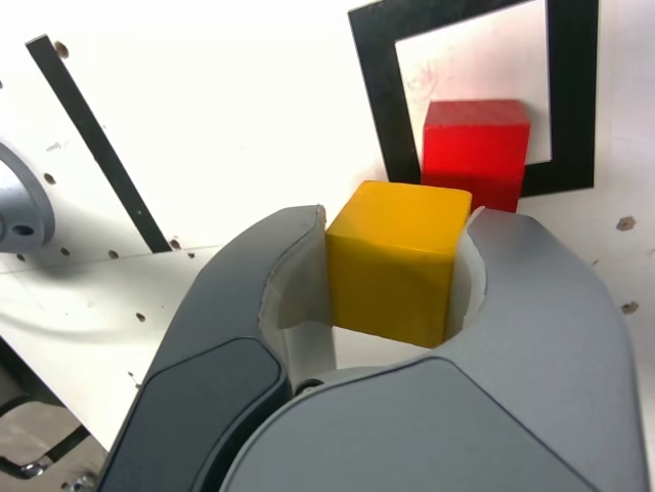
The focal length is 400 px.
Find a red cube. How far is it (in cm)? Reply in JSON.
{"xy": [476, 150], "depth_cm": 16.0}
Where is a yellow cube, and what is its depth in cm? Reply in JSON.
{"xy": [395, 261], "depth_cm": 11.1}
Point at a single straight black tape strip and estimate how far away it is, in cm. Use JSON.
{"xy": [98, 144], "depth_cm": 26.1}
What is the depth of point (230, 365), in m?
0.071
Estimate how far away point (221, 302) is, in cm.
8.5
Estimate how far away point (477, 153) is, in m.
0.161
